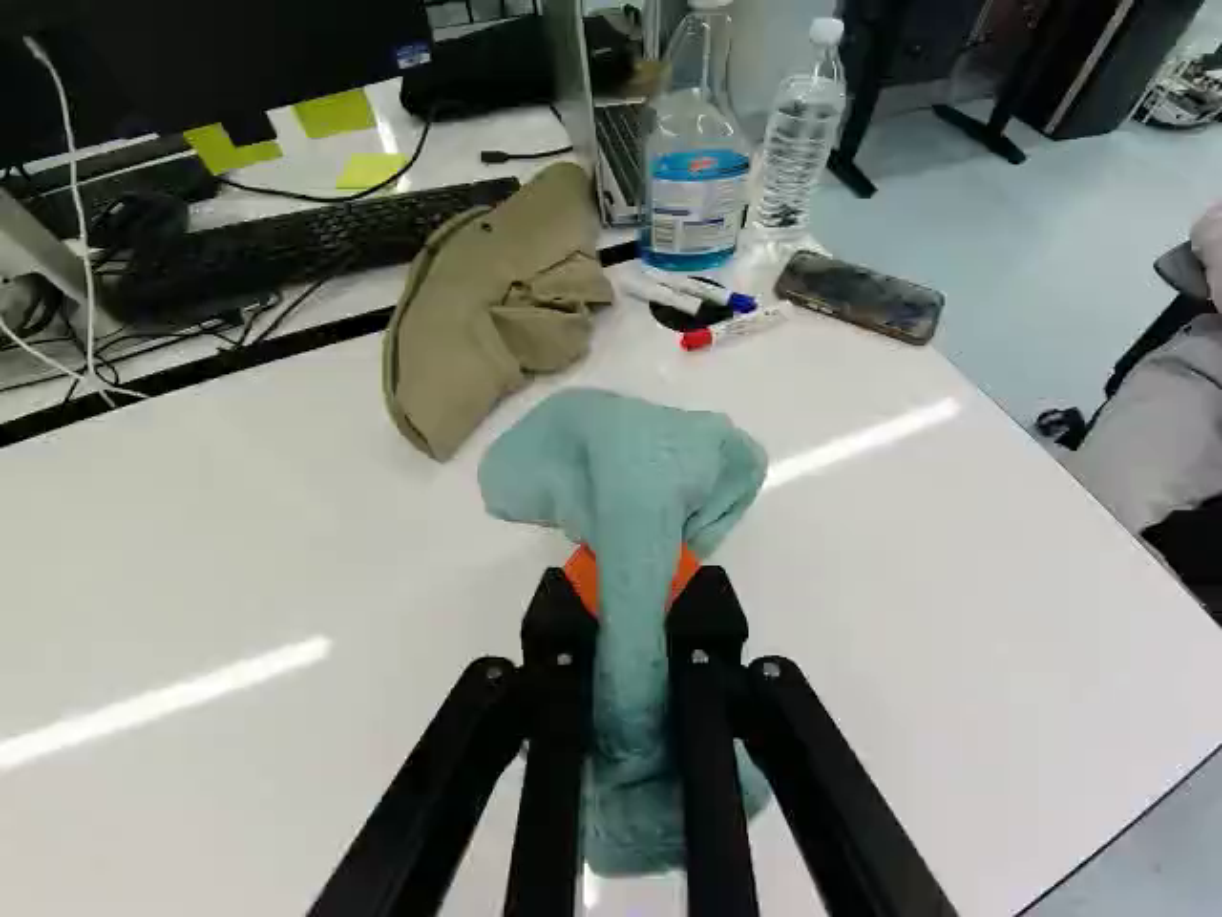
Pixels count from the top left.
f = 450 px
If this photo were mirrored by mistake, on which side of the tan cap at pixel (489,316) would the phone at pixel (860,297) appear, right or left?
left
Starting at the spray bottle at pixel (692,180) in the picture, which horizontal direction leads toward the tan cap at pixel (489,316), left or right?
left
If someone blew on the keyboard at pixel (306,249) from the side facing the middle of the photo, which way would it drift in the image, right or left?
left
